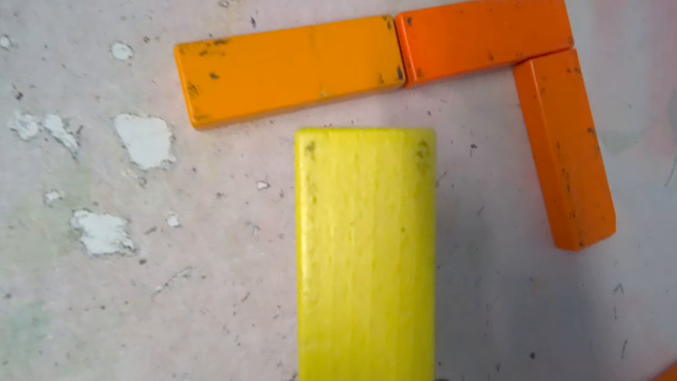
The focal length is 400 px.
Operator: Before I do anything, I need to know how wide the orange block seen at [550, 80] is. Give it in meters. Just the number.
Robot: 0.034
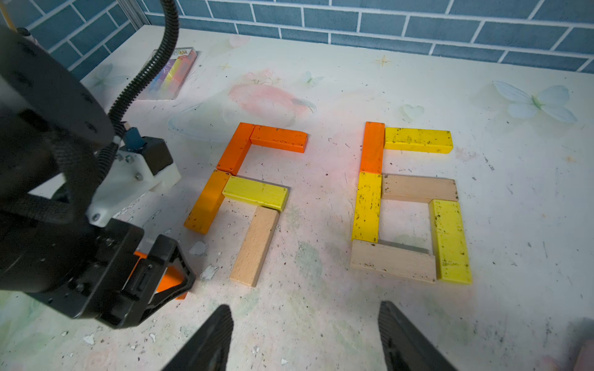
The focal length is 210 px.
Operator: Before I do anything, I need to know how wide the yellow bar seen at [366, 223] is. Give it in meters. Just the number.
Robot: 0.030
